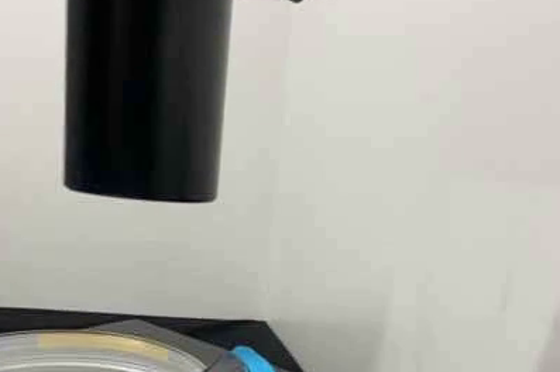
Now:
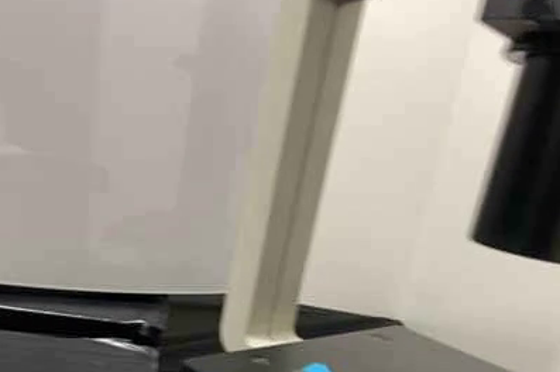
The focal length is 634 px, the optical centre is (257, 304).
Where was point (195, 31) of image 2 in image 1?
out of view
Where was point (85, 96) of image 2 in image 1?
out of view
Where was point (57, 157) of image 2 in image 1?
out of view
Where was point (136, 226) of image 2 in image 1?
out of view
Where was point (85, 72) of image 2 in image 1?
out of view
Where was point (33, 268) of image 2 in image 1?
out of view
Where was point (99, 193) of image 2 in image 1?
out of view
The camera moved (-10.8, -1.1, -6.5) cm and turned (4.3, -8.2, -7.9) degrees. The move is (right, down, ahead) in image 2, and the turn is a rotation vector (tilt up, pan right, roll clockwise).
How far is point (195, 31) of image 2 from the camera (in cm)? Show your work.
In image 1: out of view, so can't triangulate
Depth ≈ 38.2 cm
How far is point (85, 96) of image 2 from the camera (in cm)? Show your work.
In image 1: out of view, so can't triangulate
Depth ≈ 38.0 cm
